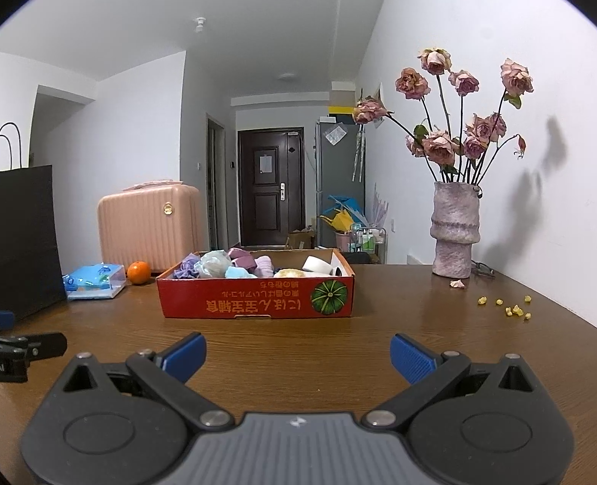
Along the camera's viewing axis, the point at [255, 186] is 4.93 metres out.
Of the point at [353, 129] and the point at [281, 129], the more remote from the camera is the point at [281, 129].
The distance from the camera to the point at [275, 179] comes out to 4.91 metres.
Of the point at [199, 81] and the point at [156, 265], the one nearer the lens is the point at [156, 265].
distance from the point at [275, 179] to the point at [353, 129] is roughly 2.14 metres
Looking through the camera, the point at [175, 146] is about 2.71 metres away.
